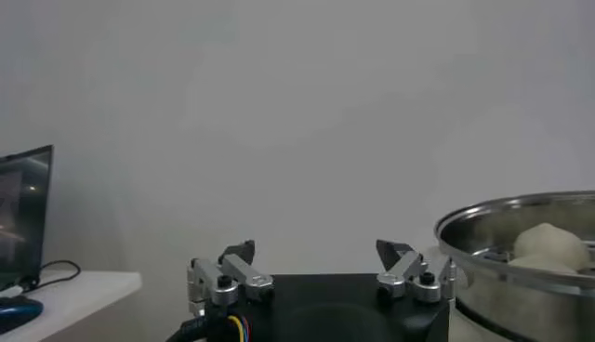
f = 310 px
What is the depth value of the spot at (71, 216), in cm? The depth is 74.2 centimeters.
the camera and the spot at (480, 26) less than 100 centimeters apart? Yes.
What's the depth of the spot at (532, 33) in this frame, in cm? Approximately 59.5 centimeters.
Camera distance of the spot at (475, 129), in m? It's about 0.626 meters away.
